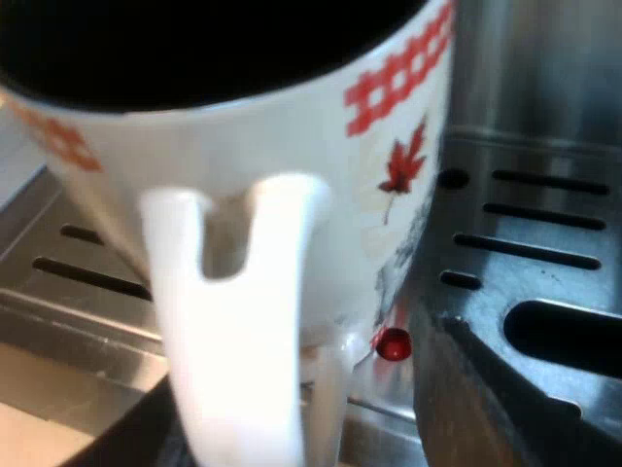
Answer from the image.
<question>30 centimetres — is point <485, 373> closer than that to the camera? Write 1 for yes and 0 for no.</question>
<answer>1</answer>
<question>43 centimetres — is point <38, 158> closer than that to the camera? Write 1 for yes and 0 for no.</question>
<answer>1</answer>
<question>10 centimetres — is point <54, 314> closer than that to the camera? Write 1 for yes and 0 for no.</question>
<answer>0</answer>
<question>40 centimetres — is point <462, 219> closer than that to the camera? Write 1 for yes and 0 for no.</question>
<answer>1</answer>
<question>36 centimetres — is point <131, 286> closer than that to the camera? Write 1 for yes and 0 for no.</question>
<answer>1</answer>
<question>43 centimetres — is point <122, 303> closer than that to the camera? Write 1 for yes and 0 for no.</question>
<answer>1</answer>
